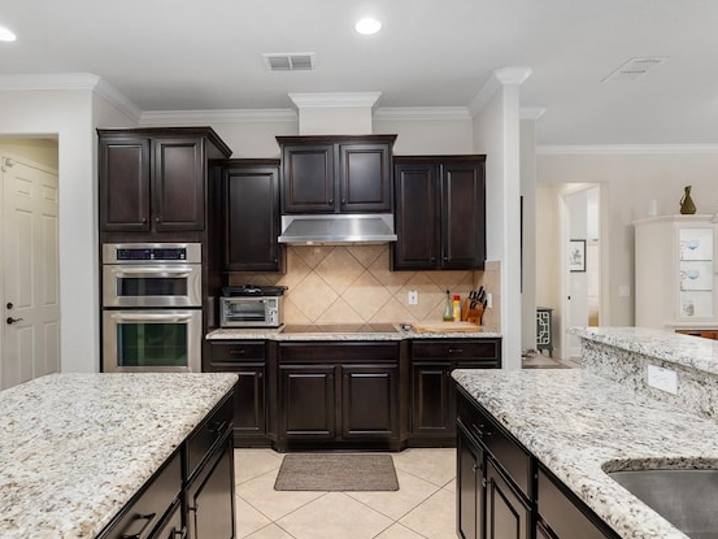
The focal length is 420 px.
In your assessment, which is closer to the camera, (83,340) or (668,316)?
(83,340)

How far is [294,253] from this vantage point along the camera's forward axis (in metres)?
3.82

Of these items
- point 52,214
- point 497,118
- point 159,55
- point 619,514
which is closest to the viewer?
point 619,514

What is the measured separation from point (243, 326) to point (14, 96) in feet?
8.11

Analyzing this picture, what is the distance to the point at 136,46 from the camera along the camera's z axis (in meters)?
2.66

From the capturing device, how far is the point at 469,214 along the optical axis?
11.7 feet

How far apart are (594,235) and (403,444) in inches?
208

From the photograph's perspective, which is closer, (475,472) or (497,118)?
(475,472)

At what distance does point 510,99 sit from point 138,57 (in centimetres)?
271

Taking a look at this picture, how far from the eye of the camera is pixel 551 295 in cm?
658

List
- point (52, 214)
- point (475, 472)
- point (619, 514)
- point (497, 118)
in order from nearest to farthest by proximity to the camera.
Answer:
point (619, 514)
point (475, 472)
point (497, 118)
point (52, 214)

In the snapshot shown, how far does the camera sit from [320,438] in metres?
3.15

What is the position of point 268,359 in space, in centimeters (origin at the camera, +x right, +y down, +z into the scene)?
(-70, 68, 316)

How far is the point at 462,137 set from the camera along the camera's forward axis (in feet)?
13.0

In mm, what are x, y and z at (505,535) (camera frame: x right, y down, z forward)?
(500, 913, 1467)

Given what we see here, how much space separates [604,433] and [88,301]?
3.32 m

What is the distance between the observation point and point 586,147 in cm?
530

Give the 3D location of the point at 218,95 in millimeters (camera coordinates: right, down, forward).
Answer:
(-1181, -1461, 3458)

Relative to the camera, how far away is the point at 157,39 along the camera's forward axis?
2588mm

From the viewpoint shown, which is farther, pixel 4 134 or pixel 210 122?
pixel 210 122

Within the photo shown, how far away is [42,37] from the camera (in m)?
2.52

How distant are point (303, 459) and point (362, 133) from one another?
264cm

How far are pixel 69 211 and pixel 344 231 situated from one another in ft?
6.90
